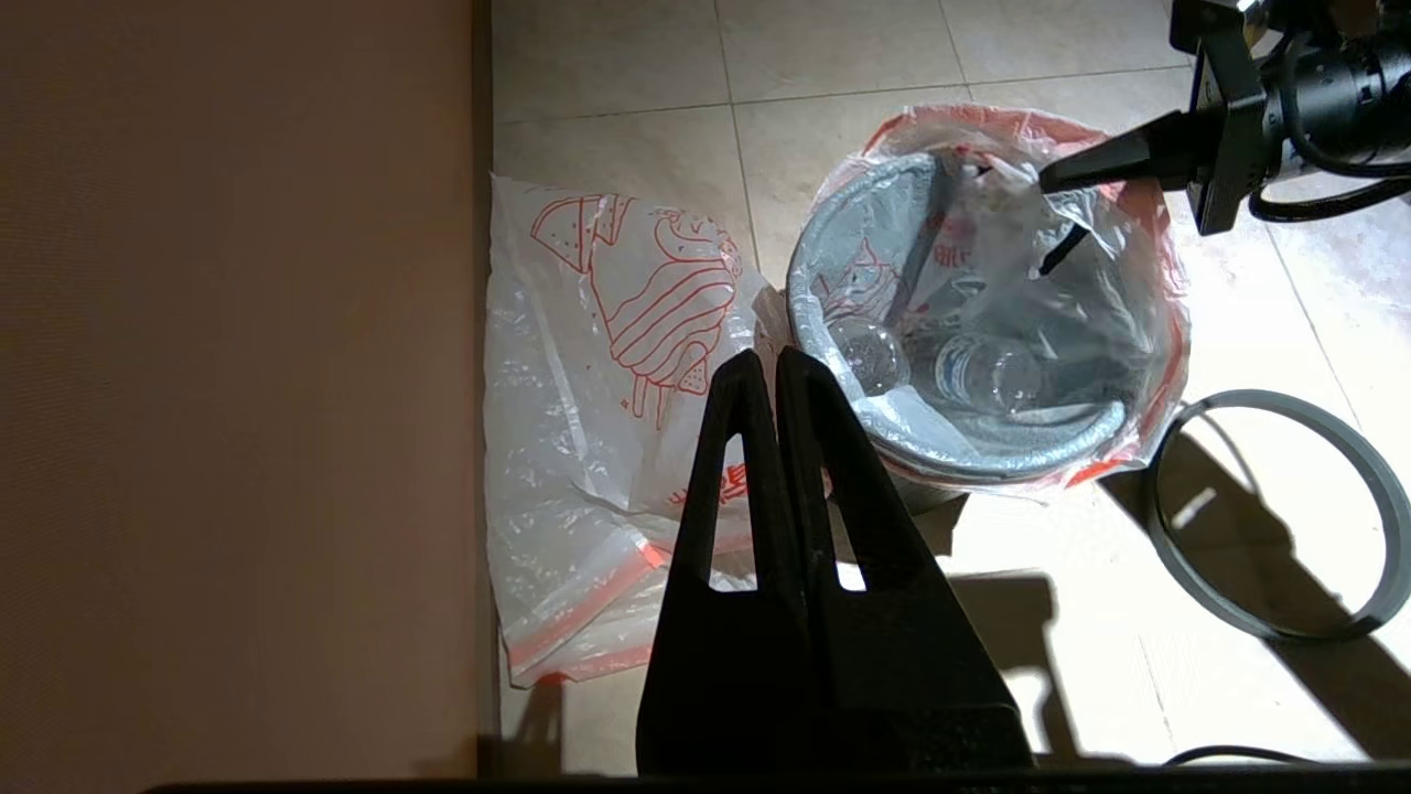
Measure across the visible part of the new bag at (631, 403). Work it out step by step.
True size: about 42.0 cm
Edges: (618, 671), (642, 200)
Apparent size = sqrt((642 - 618)^2 + (671 - 200)^2) = 472 px
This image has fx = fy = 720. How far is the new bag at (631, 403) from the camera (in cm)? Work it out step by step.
Distance = focal length * true size / apparent size = 720 * 42.0 / 472 = 64.1 cm
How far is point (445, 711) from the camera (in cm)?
46.4
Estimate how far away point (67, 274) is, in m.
0.19
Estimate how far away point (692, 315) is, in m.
0.60
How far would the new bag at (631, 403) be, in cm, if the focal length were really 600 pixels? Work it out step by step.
Distance = focal length * true size / apparent size = 600 * 42.0 / 472 = 53.4 cm
